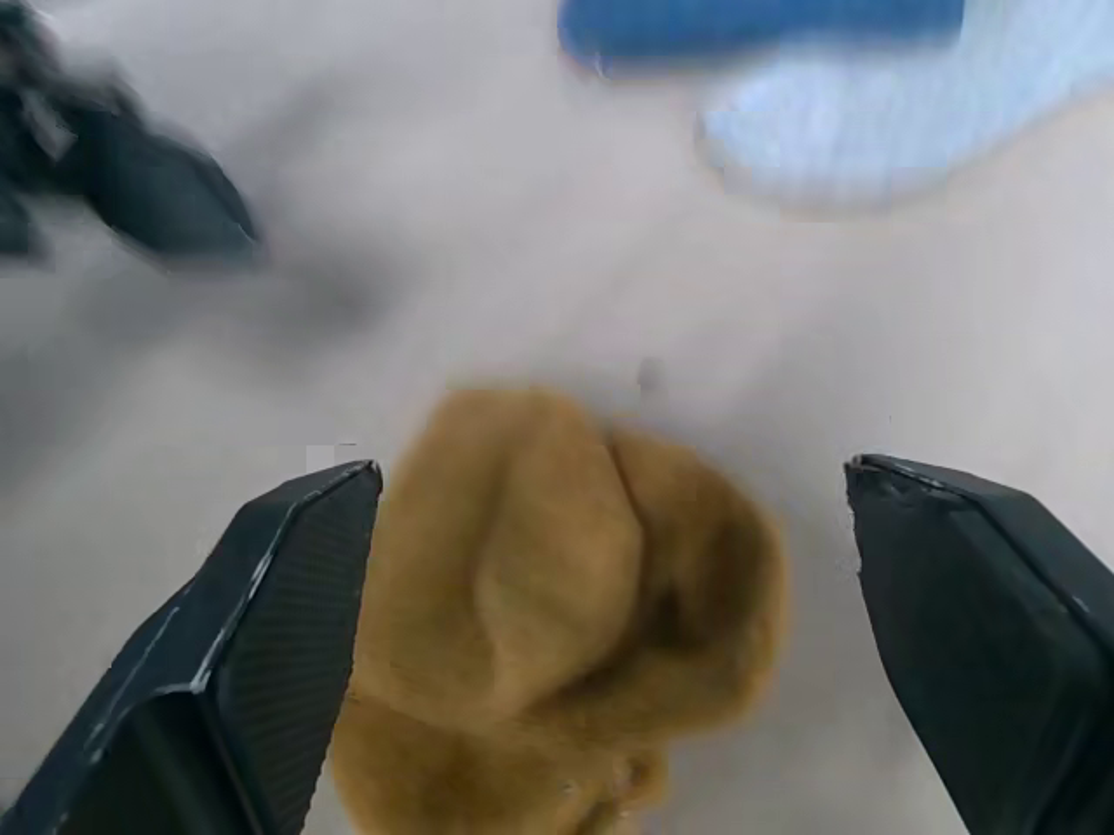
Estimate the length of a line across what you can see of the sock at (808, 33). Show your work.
True size ≈ 13.4 cm
Edge pixels: (561, 33), (951, 33)
Apparent size = 951 − 561 = 390 px
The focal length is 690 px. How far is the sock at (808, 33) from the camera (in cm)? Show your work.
Depth = focal length × true size / apparent size = 690 × 13.4 / 390 = 23.7 cm
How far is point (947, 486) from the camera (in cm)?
7.7
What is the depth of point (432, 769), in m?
0.119
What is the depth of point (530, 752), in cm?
12.3
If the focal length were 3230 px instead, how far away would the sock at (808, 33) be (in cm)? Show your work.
Depth = focal length × true size / apparent size = 3230 × 13.4 / 390 = 111.0 cm
